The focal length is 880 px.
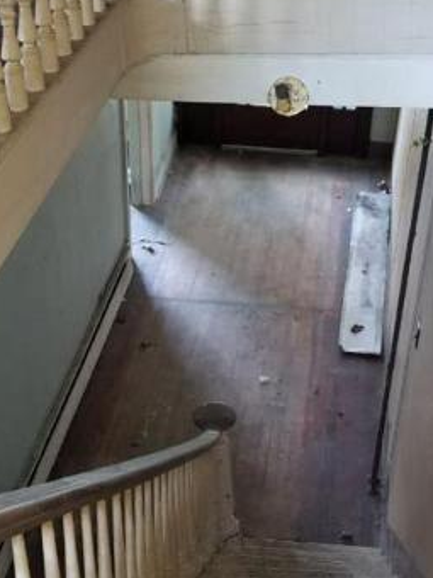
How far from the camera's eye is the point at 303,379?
5.98 metres

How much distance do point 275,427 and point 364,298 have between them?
5.10 feet

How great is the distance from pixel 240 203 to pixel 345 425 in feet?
10.2

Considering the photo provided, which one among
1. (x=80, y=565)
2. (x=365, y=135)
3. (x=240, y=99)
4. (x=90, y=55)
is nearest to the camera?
(x=80, y=565)

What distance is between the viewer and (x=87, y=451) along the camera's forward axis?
5.27 m

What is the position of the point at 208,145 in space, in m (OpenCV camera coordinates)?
(-0.08, -1.44, 9.19)

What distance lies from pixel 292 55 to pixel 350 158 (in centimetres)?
604

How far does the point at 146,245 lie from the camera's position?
744 cm

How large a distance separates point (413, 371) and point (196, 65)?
1982 millimetres

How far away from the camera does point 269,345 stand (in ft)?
20.6

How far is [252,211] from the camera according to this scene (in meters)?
8.05

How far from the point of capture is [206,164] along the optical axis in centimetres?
886

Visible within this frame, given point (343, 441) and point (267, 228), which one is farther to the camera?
point (267, 228)

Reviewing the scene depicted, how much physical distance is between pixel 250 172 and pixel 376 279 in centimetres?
234

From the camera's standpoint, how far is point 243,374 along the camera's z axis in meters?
6.00

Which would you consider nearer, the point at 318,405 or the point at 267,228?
the point at 318,405

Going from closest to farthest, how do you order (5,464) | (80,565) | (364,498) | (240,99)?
(80,565), (240,99), (5,464), (364,498)

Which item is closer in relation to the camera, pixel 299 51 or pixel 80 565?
pixel 80 565

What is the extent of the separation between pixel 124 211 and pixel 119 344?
1.11 m

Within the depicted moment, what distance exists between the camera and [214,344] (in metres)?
6.28

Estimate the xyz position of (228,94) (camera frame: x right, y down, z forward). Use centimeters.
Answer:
(4, -69, 326)

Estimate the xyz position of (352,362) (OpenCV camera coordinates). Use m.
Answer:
(0.96, 0.52, 6.13)

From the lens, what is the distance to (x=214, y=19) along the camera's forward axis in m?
3.15
